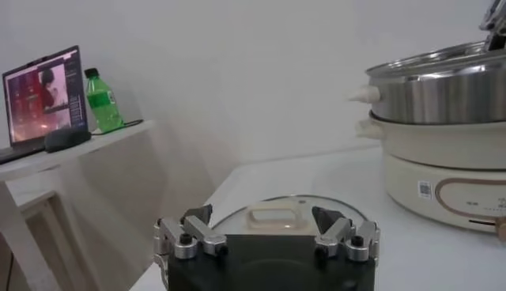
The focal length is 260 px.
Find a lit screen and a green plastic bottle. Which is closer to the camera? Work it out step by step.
Lit screen: at (43, 95), depth ≈ 81.3 cm
Green plastic bottle: at (103, 100), depth ≈ 67.4 cm
Comparison: 67.4 < 81.3
Answer: green plastic bottle
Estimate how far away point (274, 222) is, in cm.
40.6
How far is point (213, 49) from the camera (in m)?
0.764
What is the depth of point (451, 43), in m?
0.584
